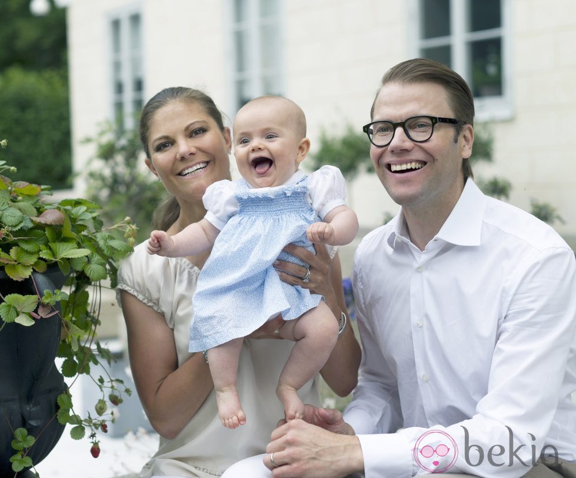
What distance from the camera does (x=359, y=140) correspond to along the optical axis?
6.12 meters

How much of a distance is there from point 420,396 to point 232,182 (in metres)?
0.85

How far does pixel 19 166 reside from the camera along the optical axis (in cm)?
1859

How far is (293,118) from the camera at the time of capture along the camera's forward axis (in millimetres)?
2182

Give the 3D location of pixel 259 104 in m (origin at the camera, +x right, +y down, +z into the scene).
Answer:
(-0.08, -0.40, 2.18)

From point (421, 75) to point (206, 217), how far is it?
0.75 meters

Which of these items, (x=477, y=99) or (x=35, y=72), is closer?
(x=477, y=99)

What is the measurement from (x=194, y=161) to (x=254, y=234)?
15.8 inches

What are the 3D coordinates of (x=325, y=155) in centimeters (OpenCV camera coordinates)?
(32, -72, 627)

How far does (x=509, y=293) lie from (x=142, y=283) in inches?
43.0

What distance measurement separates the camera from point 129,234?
220 centimetres

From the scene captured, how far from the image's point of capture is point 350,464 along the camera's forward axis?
188 cm

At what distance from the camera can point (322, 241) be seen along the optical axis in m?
1.98

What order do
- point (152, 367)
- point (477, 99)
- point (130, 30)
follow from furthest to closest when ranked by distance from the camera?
point (130, 30), point (477, 99), point (152, 367)

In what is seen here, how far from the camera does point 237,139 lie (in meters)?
2.19

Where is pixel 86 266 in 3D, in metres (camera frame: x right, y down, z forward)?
(-0.54, 0.07, 1.95)

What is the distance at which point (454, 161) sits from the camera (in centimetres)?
210

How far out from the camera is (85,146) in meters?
10.8

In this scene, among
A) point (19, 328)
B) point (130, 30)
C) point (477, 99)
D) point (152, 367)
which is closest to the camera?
point (19, 328)

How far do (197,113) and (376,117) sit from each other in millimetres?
624

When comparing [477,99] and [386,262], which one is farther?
[477,99]

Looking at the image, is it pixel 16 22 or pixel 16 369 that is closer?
pixel 16 369

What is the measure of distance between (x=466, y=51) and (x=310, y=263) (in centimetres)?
462
